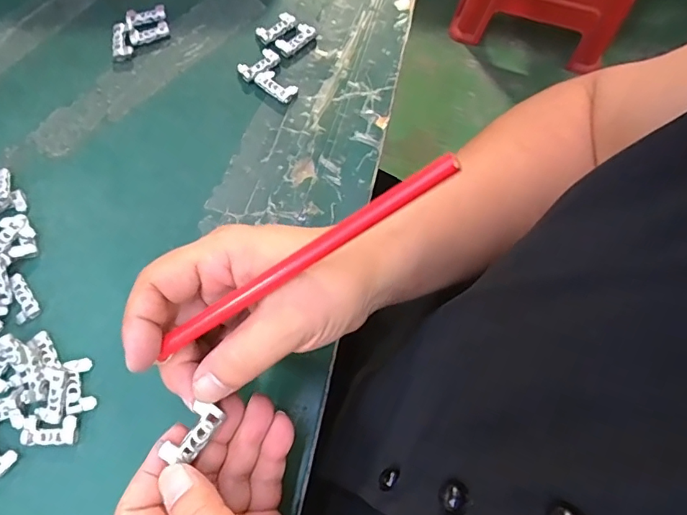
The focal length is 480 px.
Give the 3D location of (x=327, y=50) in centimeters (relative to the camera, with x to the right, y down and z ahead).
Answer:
(-1.3, -15.5, 35.9)

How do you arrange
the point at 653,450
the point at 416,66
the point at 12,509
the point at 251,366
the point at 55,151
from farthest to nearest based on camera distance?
1. the point at 416,66
2. the point at 55,151
3. the point at 12,509
4. the point at 251,366
5. the point at 653,450

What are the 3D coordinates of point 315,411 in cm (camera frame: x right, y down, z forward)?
(-1.7, 8.8, 27.5)

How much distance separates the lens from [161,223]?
1.017 ft

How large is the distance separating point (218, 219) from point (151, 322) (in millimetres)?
124

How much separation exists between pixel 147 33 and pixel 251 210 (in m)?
0.168

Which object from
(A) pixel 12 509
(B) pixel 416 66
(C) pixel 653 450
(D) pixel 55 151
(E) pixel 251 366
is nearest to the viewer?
(C) pixel 653 450

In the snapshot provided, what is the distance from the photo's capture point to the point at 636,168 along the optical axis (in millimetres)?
202

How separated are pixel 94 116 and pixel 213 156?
9.7 cm

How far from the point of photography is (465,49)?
131.4 cm

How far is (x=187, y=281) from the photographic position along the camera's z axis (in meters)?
0.204

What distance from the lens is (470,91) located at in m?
1.246

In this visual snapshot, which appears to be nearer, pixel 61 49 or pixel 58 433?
pixel 58 433

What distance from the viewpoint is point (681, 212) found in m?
0.170

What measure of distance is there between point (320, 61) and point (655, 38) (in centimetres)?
144.2

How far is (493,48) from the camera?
4.303ft

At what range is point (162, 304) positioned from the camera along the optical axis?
203 mm

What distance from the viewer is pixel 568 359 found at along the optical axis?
174 millimetres

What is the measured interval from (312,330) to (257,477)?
0.079 meters

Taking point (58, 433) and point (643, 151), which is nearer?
point (643, 151)

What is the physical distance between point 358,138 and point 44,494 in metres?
0.288

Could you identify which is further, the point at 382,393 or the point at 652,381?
the point at 382,393

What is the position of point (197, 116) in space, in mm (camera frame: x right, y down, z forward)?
(-105, -101, 337)
